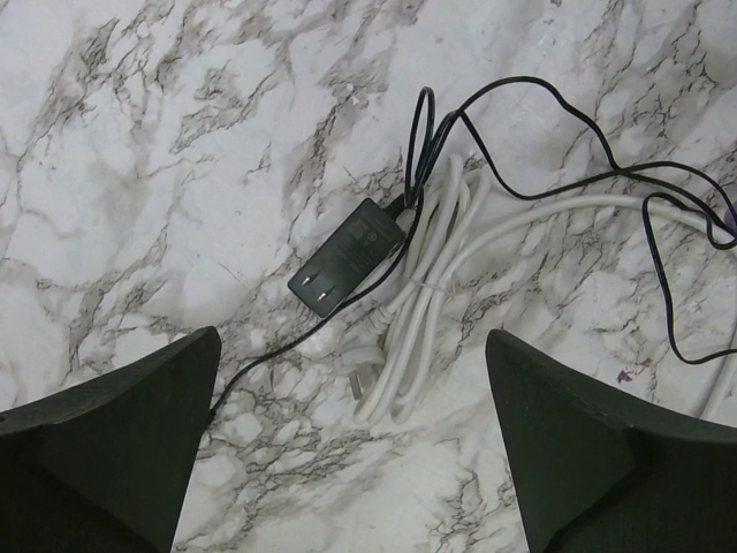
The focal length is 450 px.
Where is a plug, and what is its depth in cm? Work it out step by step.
Pixel: (370, 235)
Edge pixels: (302, 301), (389, 215)
Size in the image = sqrt((389 - 302)**2 + (301 - 215)**2) = 122 px
Actual size ~ 7.3 cm
Depth = focal length * actual size / size in the image = 450 * 7.3 / 122 = 26.9 cm
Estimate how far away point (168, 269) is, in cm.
33.1
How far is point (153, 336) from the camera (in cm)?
33.9
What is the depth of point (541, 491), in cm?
10.1
